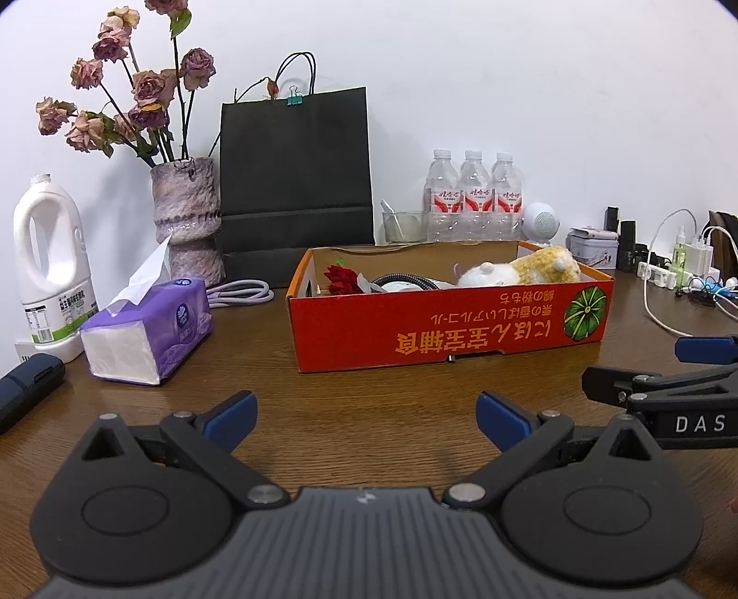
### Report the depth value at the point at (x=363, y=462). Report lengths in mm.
197 mm

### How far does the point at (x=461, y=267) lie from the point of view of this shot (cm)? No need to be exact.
50 cm

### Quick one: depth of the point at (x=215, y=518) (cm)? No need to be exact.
5 cm

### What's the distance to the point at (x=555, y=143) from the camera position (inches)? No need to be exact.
24 in

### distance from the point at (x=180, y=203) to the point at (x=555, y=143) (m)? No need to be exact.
0.75 m

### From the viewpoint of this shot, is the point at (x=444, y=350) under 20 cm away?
nope

